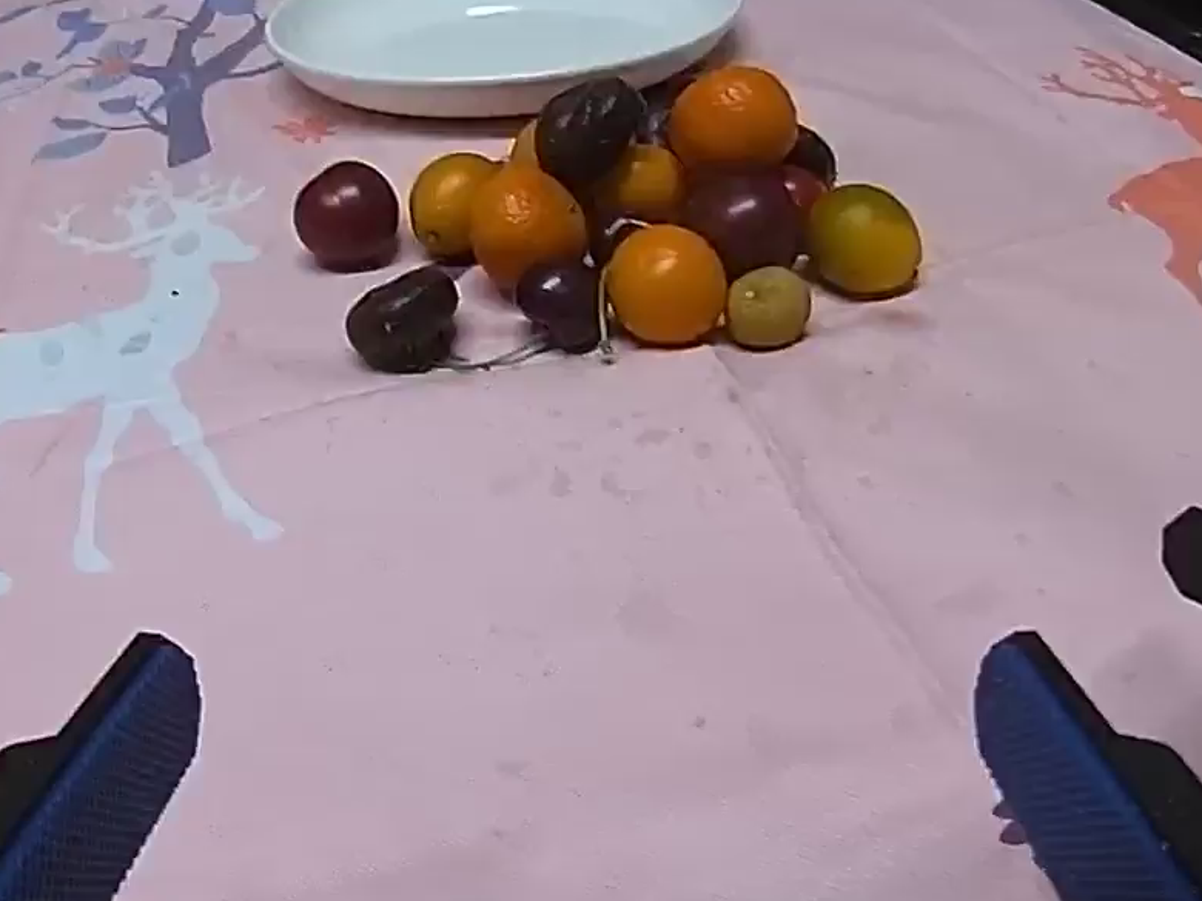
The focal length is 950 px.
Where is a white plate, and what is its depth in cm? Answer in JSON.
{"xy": [473, 23], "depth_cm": 51.9}
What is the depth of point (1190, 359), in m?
0.282
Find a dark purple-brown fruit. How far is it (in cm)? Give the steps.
Location: (345, 217)
Opposite edges: (346, 162), (346, 270)
Apparent size = 270 - 162 = 108 px
True size: about 4.0 cm
Depth = focal length * true size / apparent size = 950 * 4.0 / 108 = 35.2 cm
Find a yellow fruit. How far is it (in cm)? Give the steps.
Location: (868, 247)
Opposite edges: (863, 184), (863, 296)
Apparent size = 296 - 184 = 112 px
True size: about 3.9 cm
Depth = focal length * true size / apparent size = 950 * 3.9 / 112 = 33.1 cm
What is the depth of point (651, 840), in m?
0.179
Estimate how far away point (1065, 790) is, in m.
0.084
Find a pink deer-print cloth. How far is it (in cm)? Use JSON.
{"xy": [577, 892], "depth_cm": 17.1}
